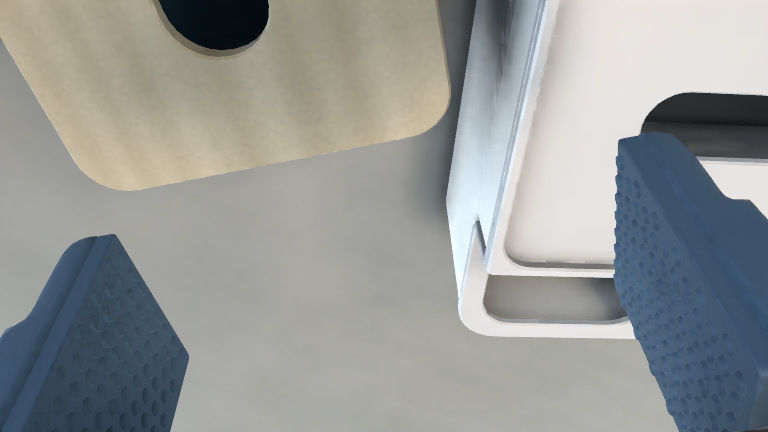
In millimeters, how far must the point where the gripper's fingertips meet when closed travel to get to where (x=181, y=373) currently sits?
51

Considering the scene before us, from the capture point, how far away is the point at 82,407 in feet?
0.342

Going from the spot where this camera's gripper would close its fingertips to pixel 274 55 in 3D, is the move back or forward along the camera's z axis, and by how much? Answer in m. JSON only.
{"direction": "forward", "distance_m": 0.068}

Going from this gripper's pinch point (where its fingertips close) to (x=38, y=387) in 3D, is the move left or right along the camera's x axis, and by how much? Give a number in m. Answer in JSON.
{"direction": "left", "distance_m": 0.050}

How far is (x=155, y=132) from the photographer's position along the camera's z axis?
0.214m

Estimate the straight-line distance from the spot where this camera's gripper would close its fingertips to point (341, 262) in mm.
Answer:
247

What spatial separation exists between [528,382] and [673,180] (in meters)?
0.374

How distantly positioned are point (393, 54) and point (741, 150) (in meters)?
0.196

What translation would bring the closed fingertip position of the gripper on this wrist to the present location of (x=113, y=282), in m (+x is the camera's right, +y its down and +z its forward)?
(-0.049, 0.003, -0.011)

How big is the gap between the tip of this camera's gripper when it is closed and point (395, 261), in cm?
24.7

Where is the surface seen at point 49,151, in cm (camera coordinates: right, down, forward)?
(-16.8, -3.2, 32.4)

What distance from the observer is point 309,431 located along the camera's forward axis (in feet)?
1.569

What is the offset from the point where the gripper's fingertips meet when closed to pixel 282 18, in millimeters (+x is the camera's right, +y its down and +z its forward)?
(-29, -68, 61)

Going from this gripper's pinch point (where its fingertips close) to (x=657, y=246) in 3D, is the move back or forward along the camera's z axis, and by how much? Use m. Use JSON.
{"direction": "back", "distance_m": 0.028}

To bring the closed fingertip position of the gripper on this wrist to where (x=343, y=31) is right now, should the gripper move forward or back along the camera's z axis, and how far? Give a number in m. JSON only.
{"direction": "forward", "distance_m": 0.064}

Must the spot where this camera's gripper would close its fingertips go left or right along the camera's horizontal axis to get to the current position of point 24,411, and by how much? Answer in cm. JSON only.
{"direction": "left", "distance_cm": 5.0}

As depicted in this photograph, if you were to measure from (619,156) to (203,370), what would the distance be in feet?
1.227

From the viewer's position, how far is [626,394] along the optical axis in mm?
464

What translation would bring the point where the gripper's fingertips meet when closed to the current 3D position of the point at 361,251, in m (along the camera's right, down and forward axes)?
(-0.012, 0.011, 0.240)

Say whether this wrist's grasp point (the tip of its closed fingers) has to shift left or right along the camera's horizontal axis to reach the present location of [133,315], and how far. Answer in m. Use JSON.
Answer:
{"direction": "left", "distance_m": 0.047}
